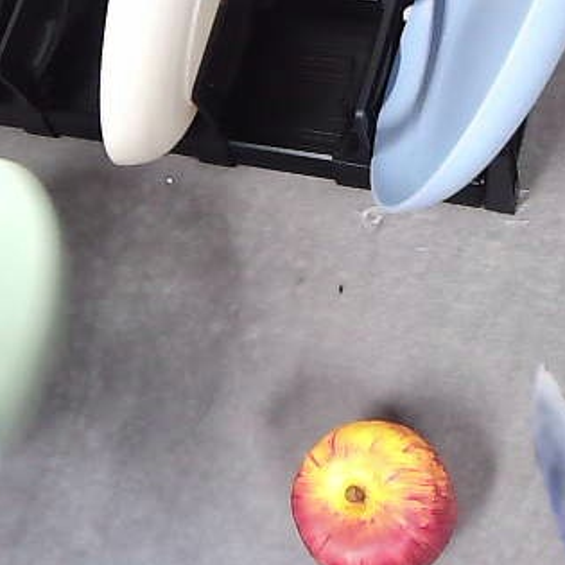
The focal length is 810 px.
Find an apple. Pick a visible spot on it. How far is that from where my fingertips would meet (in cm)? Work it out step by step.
Where the fingertips would meet: at (270, 409), depth ~ 13.4 cm
Apple: at (373, 497), depth ~ 34.6 cm
Forward = object depth - fingertip depth = 34.6 - 13.4 = 21.2 cm
Right of the fingertips ~ 4.4 cm
Down from the fingertips ~ 7.8 cm
Total distance = sqrt(forward**2 + right**2 + down**2) = sqrt(21.2**2 + 4.4**2 + 7.8**2) = 23.0 cm
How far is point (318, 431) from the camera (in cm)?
42.2
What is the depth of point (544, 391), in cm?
39.6
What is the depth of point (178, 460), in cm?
44.0
